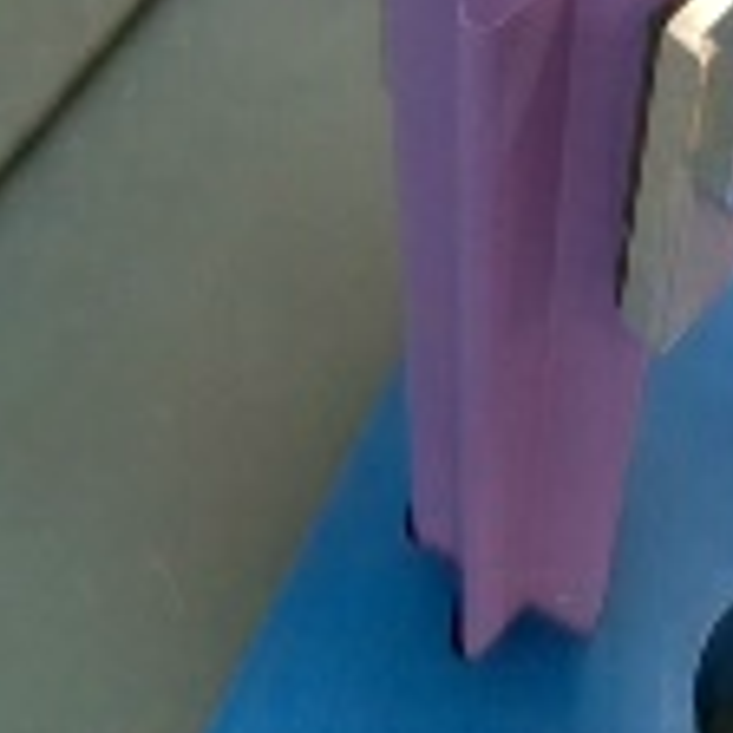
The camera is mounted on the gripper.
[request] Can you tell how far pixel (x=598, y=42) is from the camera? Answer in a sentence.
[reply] Pixel (x=598, y=42) lies at roughly 124 mm from the camera.
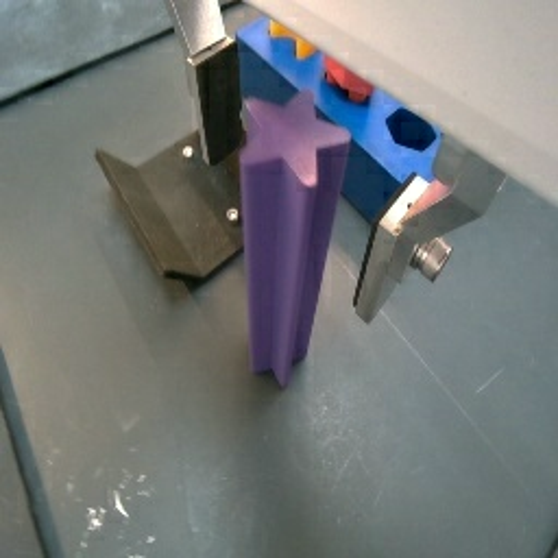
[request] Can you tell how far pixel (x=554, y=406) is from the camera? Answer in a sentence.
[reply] Pixel (x=554, y=406) lies at roughly 241 mm from the camera.
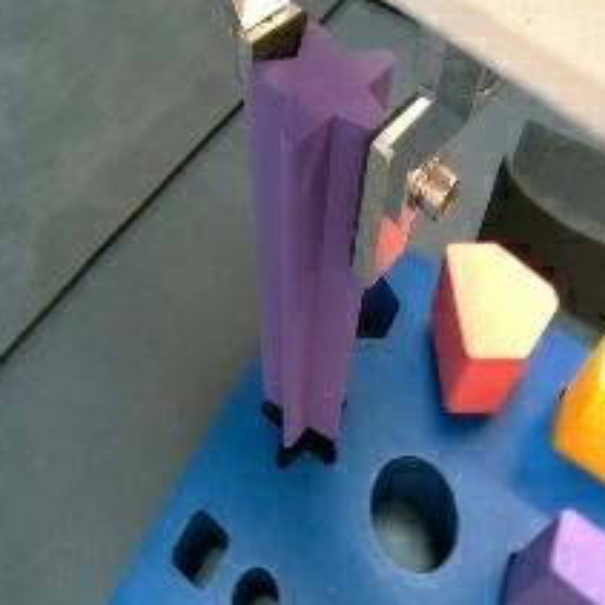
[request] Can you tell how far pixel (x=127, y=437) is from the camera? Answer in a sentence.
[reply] Pixel (x=127, y=437) lies at roughly 294 mm from the camera.
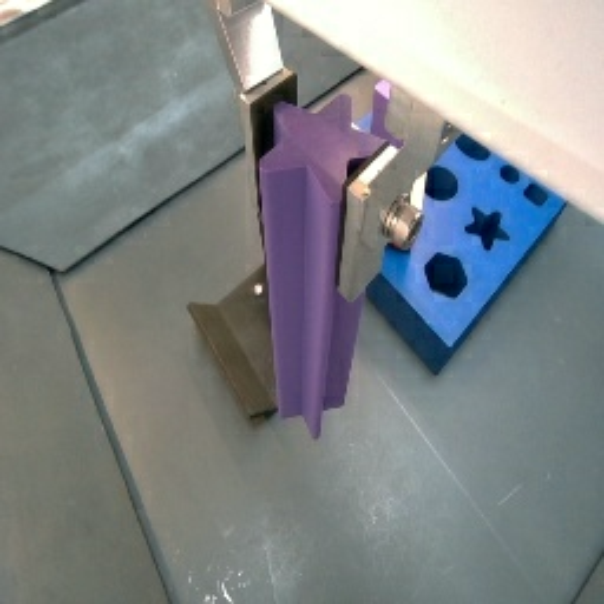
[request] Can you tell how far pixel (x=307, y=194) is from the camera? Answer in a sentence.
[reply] Pixel (x=307, y=194) lies at roughly 122 mm from the camera.
